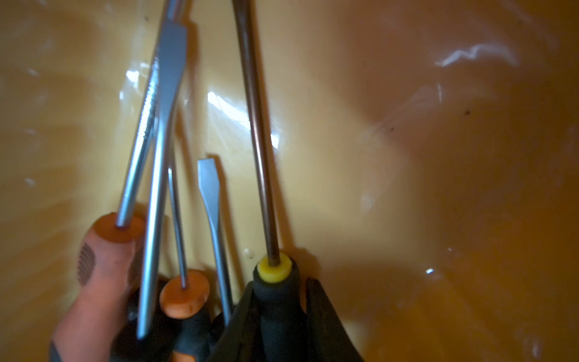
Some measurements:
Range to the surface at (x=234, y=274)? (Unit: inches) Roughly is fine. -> The depth is 4 inches.
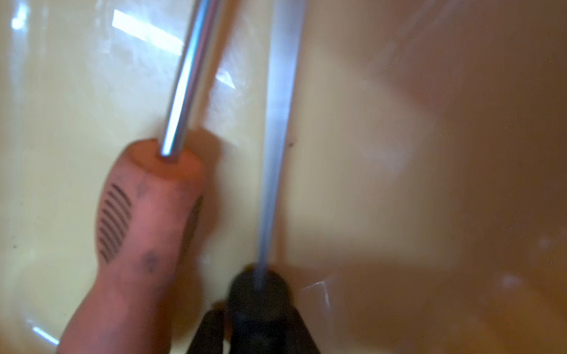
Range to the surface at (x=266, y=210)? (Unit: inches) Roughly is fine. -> The depth is 3 inches.
